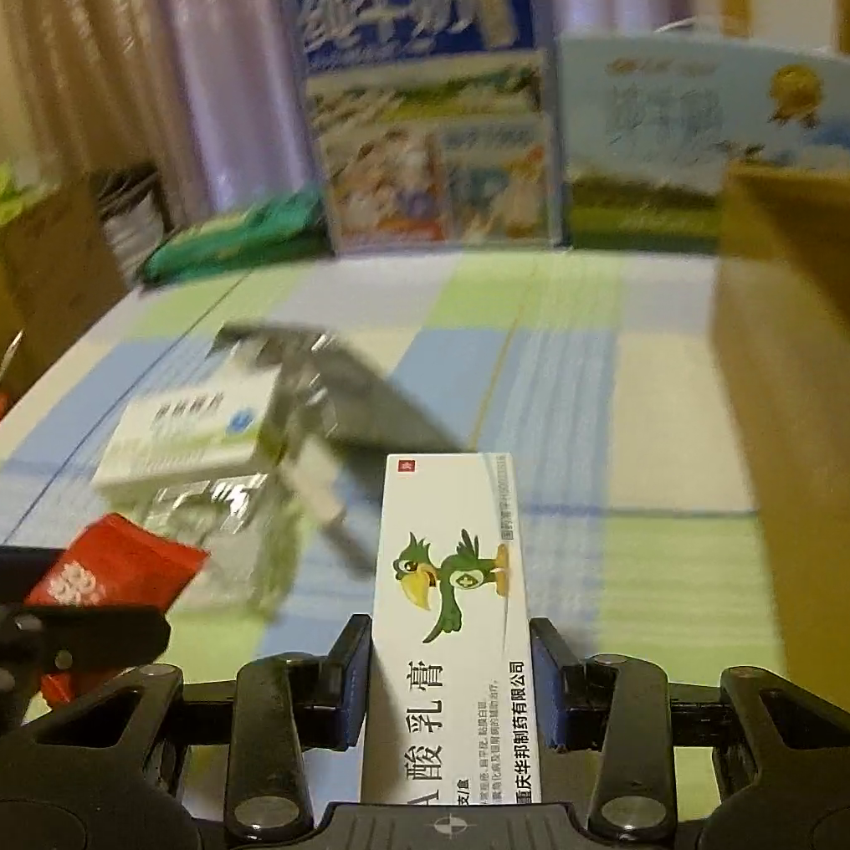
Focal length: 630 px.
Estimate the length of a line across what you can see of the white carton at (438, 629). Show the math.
Actual size ≈ 3.4 cm
Edges: (373, 631), (527, 628)
Size in the image = √((527 - 373)² + (631 - 628)²) = 154 px
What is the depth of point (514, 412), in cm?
36.8
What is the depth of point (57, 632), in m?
0.128
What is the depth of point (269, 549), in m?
0.292
